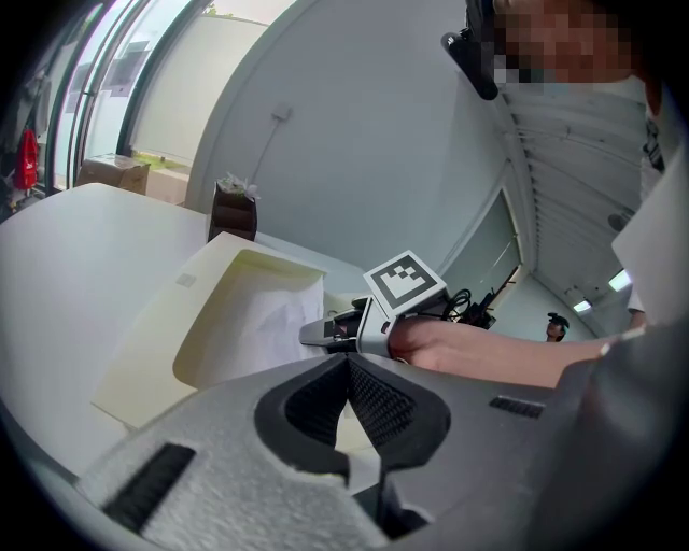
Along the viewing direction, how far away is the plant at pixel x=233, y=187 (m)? 0.33
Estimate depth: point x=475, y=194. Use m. 1.27
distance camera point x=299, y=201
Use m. 0.94
